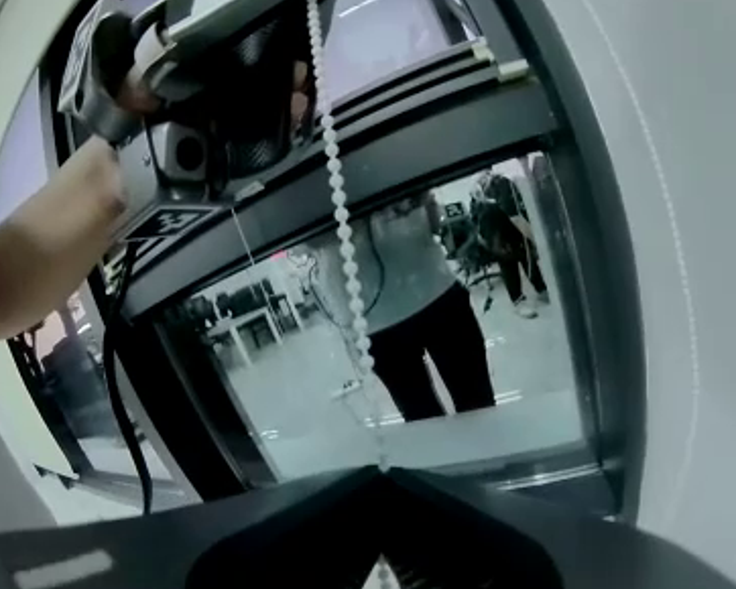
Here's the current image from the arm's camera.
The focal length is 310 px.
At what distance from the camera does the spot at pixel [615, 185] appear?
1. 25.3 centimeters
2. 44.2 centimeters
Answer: 1
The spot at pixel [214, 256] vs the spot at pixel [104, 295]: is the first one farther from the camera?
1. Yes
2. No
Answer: 2
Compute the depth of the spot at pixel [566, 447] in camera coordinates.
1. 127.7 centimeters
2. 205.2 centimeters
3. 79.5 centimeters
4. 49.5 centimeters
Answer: 4
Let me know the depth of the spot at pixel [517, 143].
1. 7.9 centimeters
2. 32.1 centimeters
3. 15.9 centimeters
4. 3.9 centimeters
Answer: 2
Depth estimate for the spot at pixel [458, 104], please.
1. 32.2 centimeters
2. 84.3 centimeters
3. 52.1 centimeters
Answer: 1
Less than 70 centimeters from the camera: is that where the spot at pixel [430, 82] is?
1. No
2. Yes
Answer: 2
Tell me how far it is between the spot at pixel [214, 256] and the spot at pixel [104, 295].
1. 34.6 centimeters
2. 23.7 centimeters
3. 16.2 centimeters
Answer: 1
